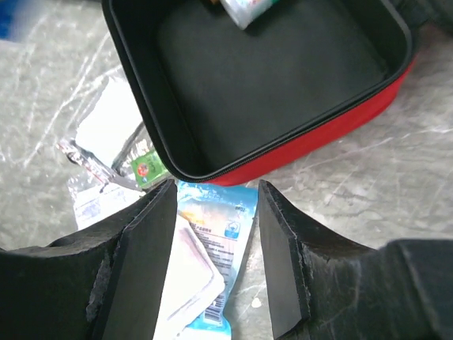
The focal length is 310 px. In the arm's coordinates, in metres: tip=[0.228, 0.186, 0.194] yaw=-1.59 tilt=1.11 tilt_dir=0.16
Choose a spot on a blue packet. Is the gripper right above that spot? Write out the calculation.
Blue packet: at (218, 213)
Spot straight below the gripper: (286, 199)
Offset right in the picture: about -0.071 m
Offset up in the picture: about -0.013 m
Picture right, in the arm's axes = (cos(yaw), sin(yaw)) = (cos(-1.59), sin(-1.59)) = (-0.019, -1.000)
Picture up, in the arm's axes = (-sin(yaw), cos(yaw)) = (1.000, -0.019)
Move = offset right * picture right + offset up * picture up = -0.071 * (-0.019, -1.000) + (-0.013) * (1.000, -0.019) = (-0.012, 0.071) m
Goal = tip + move = (0.228, 0.186) + (-0.012, 0.071) = (0.216, 0.257) m
Length of the move = sqrt((-0.012)^2 + 0.071^2) = 0.072 m
Lined up (within 0.02 m)? 0.072 >= 0.02, so no
